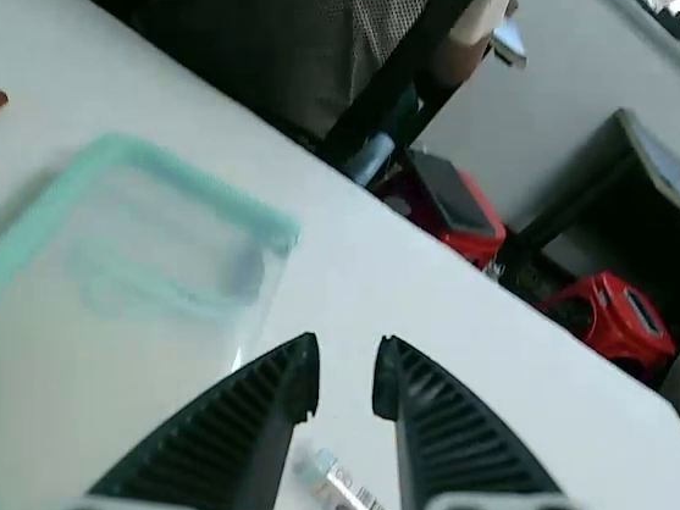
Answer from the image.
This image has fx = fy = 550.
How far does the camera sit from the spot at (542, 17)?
69.3in
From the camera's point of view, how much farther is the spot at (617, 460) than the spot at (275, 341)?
5.1in
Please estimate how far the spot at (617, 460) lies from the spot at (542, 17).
64.4in
